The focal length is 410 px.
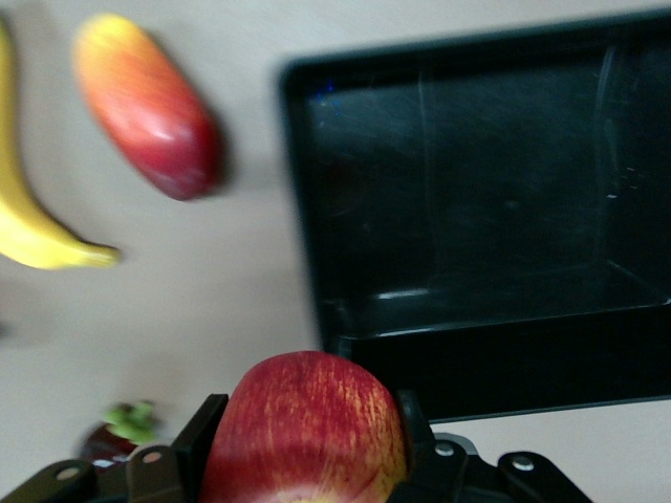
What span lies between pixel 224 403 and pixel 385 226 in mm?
212

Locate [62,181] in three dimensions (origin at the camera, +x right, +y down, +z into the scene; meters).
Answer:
(-0.217, -0.058, 0.316)

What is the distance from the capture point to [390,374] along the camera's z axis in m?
0.328

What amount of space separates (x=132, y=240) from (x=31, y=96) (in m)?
0.123

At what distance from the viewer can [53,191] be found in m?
0.319

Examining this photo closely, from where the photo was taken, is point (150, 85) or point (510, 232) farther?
point (510, 232)

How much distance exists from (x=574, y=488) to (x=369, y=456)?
49mm

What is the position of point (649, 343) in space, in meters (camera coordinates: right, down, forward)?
(0.248, 0.070, 0.321)

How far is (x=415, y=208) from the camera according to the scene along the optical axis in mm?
326

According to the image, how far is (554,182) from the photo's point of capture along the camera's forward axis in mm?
319

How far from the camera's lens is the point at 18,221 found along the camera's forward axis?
29.9cm

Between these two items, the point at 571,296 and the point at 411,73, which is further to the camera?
the point at 571,296

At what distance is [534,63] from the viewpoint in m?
0.286

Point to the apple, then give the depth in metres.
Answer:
[305, 430], 0.110 metres

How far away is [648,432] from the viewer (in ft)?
1.374

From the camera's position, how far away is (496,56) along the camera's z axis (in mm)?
280

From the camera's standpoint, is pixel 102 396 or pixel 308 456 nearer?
pixel 308 456

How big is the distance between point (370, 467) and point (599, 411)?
408 millimetres
